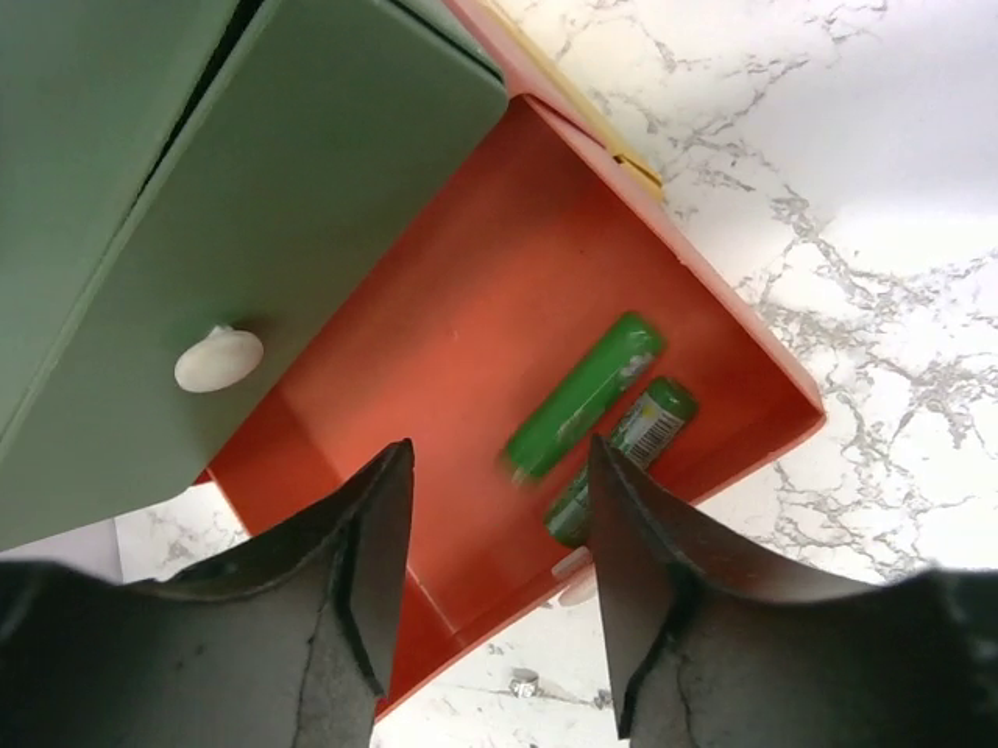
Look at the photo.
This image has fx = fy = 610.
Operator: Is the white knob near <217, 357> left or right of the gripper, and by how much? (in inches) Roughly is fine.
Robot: left 3
